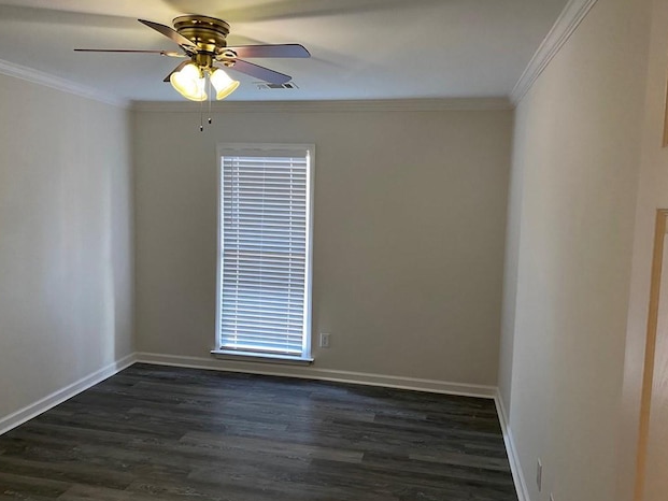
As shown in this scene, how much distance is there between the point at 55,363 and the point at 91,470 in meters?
1.21

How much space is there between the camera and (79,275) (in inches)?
165

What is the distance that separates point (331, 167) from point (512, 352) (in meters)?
2.11

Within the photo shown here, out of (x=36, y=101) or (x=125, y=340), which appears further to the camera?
(x=125, y=340)

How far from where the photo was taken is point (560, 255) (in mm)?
2220

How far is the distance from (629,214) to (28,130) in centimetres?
374

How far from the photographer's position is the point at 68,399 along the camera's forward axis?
4089 mm

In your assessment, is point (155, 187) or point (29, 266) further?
point (155, 187)

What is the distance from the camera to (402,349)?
14.9 feet

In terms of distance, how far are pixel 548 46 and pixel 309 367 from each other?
10.7 ft

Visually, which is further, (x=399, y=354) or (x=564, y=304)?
(x=399, y=354)

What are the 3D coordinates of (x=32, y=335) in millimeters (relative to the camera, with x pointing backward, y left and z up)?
(-3736, 2177, -618)

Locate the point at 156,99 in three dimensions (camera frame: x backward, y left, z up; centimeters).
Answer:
(-461, 158, 135)

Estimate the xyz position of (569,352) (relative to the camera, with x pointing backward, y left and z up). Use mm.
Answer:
(-2027, -919, -397)

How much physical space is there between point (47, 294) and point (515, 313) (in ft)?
11.1

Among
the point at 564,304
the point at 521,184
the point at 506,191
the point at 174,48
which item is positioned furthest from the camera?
the point at 506,191

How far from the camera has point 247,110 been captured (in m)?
4.61

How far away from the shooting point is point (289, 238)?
468cm

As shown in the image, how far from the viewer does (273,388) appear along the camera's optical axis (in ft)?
14.6

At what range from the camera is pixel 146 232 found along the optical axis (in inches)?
193

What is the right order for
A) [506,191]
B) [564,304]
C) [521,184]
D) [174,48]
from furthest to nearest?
1. [506,191]
2. [521,184]
3. [174,48]
4. [564,304]

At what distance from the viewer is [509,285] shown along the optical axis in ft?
12.9

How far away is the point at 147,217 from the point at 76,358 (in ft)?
4.62
